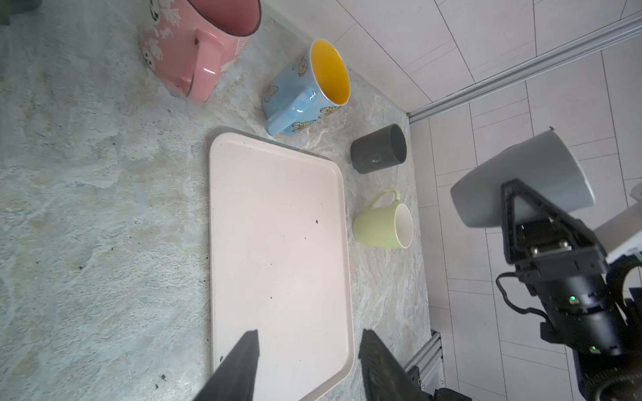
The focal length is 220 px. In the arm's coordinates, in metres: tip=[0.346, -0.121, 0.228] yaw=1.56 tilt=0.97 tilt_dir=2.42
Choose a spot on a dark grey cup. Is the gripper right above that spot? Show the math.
Dark grey cup: pixel (378, 148)
Spot straight below the gripper: (170, 295)
Offset right in the picture ≈ 0.332 m
Offset up in the picture ≈ 0.249 m
Picture right, in the arm's axes = (cos(yaw), sin(yaw)) = (cos(1.56), sin(1.56)) = (0.011, 1.000)
Picture up, in the arm's axes = (-sin(yaw), cos(yaw)) = (-1.000, 0.011)
Move = offset right · picture right + offset up · picture up = 0.332 · (0.011, 1.000) + 0.249 · (-1.000, 0.011) = (-0.245, 0.335) m
Goal = tip + move = (0.346, -0.121) + (-0.245, 0.335) = (0.101, 0.214) m
Distance to move = √((-0.245)² + 0.335²) = 0.415 m
Lined up (within 0.02 m)? 0.415 ≥ 0.02, so no
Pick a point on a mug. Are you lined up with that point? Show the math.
Mug: pixel (542, 163)
Spot straight below the gripper: (170, 295)
Offset right in the picture ≈ 0.234 m
Offset up in the picture ≈ 0.119 m
Picture right, in the arm's axes = (cos(yaw), sin(yaw)) = (cos(1.56), sin(1.56)) = (0.011, 1.000)
Picture up, in the arm's axes = (-sin(yaw), cos(yaw)) = (-1.000, 0.011)
Move = offset right · picture right + offset up · picture up = 0.234 · (0.011, 1.000) + 0.119 · (-1.000, 0.011) = (-0.116, 0.235) m
Goal = tip + move = (0.346, -0.121) + (-0.116, 0.235) = (0.230, 0.114) m
Distance to move = √((-0.116)² + 0.235²) = 0.262 m
Lined up (within 0.02 m)? 0.262 ≥ 0.02, so no
